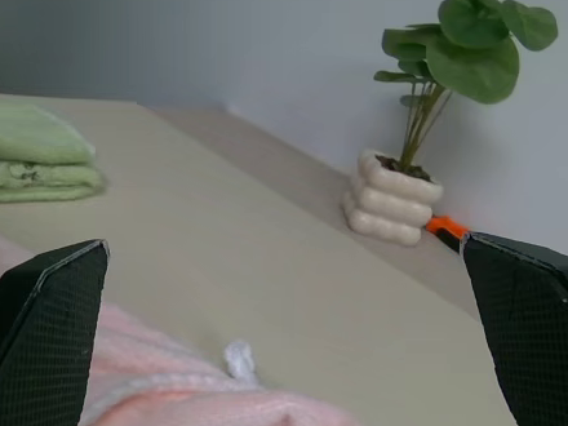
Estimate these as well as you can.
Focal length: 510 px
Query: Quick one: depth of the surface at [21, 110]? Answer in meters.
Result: Somewhere near 0.479 meters.
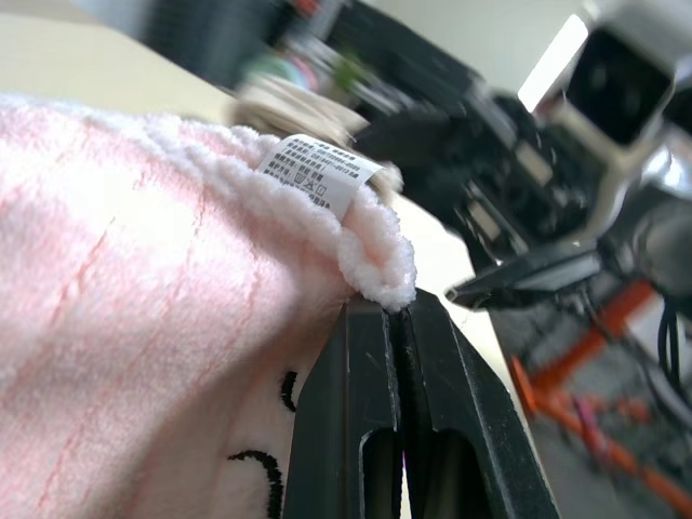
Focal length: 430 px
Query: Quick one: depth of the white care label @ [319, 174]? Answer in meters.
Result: Somewhere near 0.099 meters.
